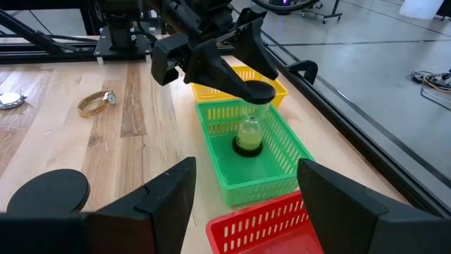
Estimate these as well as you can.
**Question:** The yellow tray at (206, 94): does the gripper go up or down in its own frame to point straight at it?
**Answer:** down

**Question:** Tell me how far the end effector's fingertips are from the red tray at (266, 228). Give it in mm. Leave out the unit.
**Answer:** 149

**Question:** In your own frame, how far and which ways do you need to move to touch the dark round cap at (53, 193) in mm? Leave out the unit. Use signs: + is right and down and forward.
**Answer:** -129, 42, 36

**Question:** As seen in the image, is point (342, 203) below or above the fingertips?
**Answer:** below

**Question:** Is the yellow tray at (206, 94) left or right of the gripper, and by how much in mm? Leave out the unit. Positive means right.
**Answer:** -48

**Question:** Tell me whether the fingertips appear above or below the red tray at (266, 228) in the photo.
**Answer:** above

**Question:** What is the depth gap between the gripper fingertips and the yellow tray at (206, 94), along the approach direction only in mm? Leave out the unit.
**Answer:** 333

